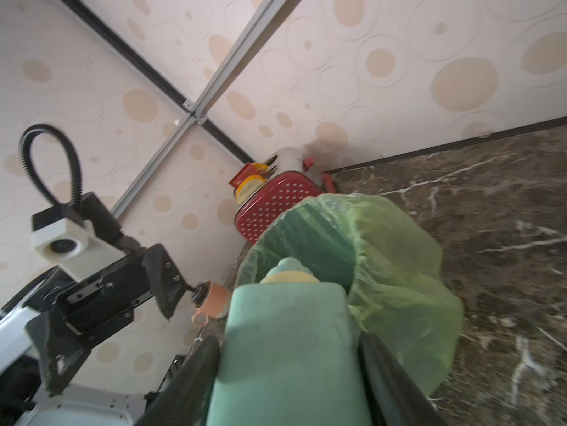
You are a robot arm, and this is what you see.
How far back from the lens is the point at (305, 315)? I need it in cm. Leave out the unit.
9.2
Measure the straight-line distance from the point at (286, 304) to the point at (368, 265). I need it in cm. Leave out the unit.
12.4
is the point at (98, 240) nearer to camera compared to the point at (445, 35)
Write 1 for yes and 0 for no.
1
I'd like the distance from the camera to the point at (286, 304). I need it in cm. Leave out the unit.
9.7
